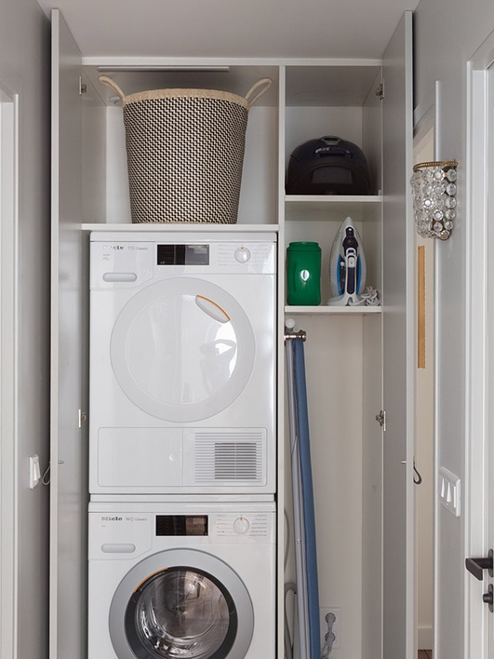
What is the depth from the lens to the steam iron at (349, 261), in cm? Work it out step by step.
Opposite edges: (349, 217), (346, 306)
Physical size parallel to the image plane ~ 30.1 cm
Apparent size = sqrt((349 - 346)**2 + (306 - 217)**2) = 89 px
Focal length ~ 830 px
Distance from the camera = focal length * physical size / apparent size = 830 * 30.1 / 89 = 280.7 cm
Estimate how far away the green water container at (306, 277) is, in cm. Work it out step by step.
Opposite edges: (303, 241), (303, 306)
Physical size parallel to the image plane ~ 22.2 cm
Apparent size = 306 - 241 = 65 px
Distance from the camera = focal length * physical size / apparent size = 830 * 22.2 / 65 = 283.5 cm
